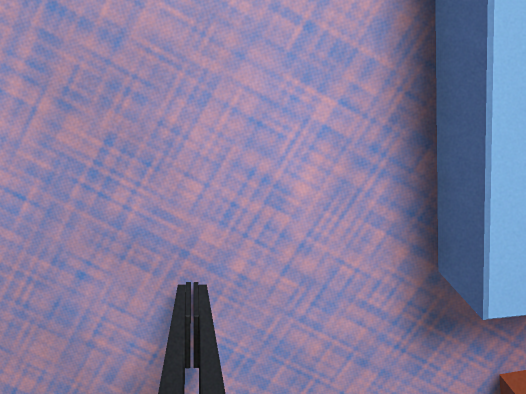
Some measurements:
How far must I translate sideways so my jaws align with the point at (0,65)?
The left/right gap between the gripper fingers and the point at (0,65) measures 4.6 centimeters left.

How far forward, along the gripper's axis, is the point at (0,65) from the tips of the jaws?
Ignoring sideways offset, the point at (0,65) is ahead of the fingertips along the tool axis by 0.6 centimeters.

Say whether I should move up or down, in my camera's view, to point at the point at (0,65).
For pointing at the point at (0,65), the required shift in the wrist image is up.

